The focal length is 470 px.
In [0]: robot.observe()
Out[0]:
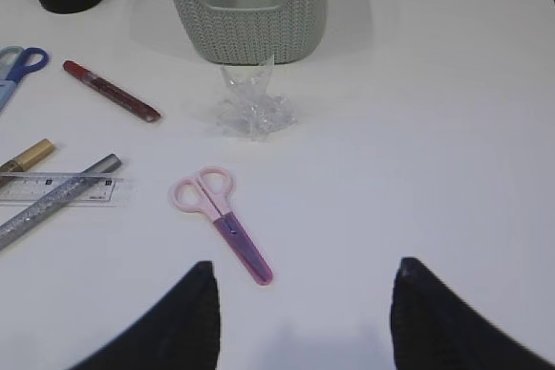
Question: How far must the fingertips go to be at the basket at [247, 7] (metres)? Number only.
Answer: 0.368

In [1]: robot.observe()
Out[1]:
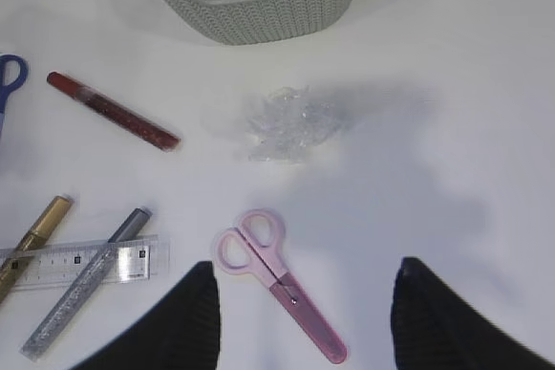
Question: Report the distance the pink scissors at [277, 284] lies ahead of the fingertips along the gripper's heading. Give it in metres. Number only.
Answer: 0.173

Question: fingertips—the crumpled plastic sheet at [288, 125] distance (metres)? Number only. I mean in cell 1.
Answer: 0.257

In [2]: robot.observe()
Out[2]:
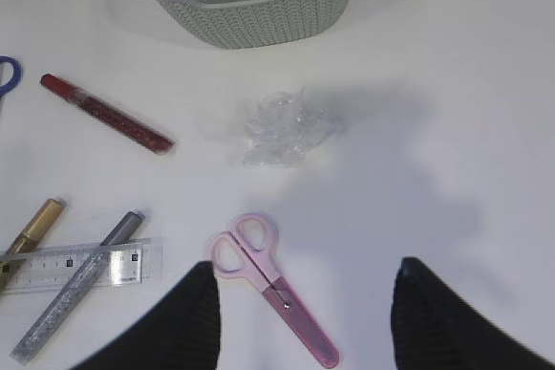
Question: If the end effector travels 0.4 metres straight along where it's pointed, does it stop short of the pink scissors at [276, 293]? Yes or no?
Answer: no

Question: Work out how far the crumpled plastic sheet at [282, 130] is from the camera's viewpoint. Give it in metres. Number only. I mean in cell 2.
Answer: 0.370

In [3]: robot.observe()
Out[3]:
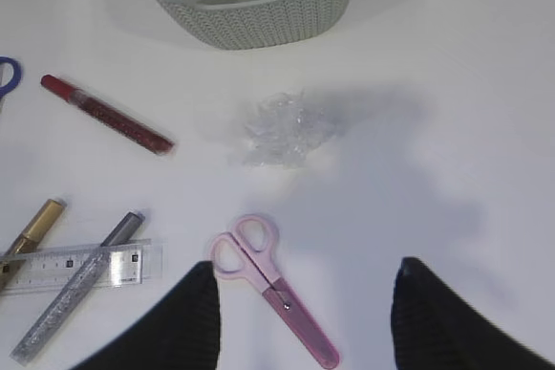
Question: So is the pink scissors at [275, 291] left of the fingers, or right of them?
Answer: left

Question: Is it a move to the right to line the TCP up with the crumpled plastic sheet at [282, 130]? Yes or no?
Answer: no

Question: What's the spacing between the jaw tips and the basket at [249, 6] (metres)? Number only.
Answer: 0.242

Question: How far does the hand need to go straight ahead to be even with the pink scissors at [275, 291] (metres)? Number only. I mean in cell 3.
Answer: 0.170

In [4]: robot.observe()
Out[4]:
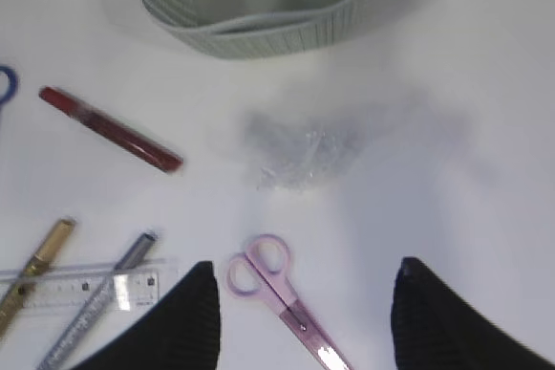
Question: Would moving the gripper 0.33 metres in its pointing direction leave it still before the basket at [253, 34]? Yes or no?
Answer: no

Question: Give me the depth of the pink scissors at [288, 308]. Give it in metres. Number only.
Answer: 0.341

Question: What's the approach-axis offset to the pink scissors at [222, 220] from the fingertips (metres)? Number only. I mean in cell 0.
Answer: 0.237

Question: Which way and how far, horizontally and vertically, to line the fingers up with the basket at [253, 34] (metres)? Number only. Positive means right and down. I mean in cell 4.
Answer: [-0.027, -0.031]

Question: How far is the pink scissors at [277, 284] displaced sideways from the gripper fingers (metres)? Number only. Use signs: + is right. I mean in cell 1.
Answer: -0.015

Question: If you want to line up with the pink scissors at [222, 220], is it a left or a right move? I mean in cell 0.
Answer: left

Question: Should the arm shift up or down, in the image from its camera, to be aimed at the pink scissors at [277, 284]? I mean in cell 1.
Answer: down

